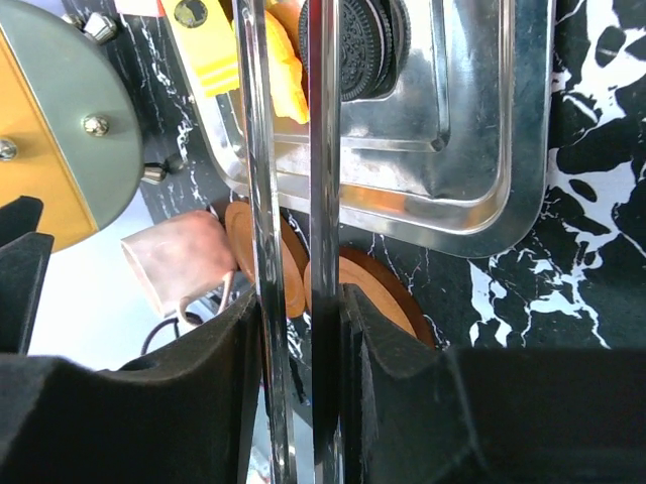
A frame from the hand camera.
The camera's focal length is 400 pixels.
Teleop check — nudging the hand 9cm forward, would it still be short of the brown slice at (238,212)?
Yes

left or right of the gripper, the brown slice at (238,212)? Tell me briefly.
Confirmed: left.

